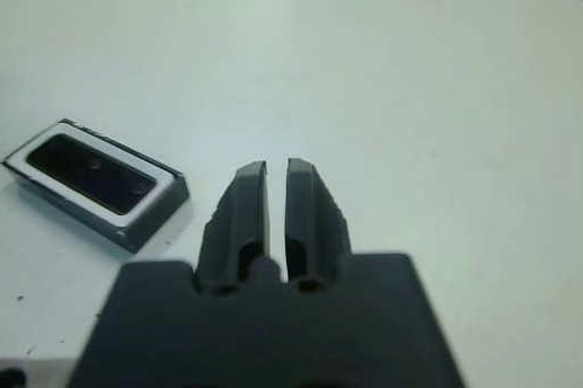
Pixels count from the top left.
How much is the width of the shallow white-lined black box at pixel column 120, row 191?
(A) 3 centimetres
(B) 2 centimetres
(C) 8 centimetres
(D) 5 centimetres
(D)
What's the distance from my viewpoint to the shallow white-lined black box at pixel column 120, row 191?
(A) 10 centimetres
(B) 19 centimetres
(B)
